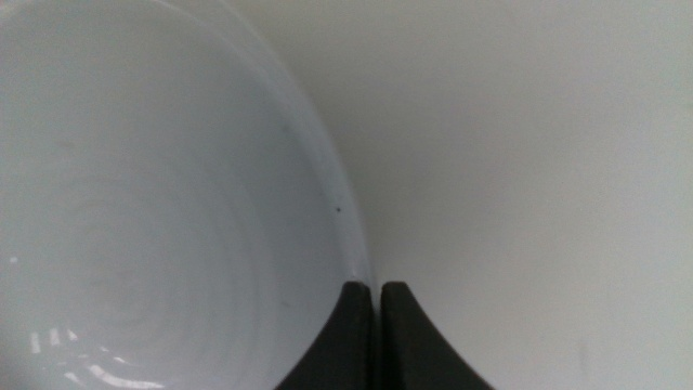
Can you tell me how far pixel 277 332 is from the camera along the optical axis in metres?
0.151

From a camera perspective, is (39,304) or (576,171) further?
(39,304)

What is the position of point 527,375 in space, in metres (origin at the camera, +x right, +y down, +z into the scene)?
(0.058, 0.055, 0.152)

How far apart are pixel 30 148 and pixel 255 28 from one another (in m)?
0.082

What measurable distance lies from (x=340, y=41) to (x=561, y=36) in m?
0.060

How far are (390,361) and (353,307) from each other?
0.043 ft

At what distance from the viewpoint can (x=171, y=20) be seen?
0.143m

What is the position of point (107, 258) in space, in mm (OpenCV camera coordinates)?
(-75, 20, 159)

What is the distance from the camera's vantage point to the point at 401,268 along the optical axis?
0.503ft

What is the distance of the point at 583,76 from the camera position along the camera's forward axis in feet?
0.440

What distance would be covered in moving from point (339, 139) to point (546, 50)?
6.2 cm

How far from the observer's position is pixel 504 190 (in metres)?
0.143

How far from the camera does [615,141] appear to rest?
0.445 ft

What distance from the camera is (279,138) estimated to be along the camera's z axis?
0.467ft

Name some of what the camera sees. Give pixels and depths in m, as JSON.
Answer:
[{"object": "grey bowl", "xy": [141, 217], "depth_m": 0.155}]

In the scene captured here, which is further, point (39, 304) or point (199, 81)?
point (39, 304)

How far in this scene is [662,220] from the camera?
5.39 inches
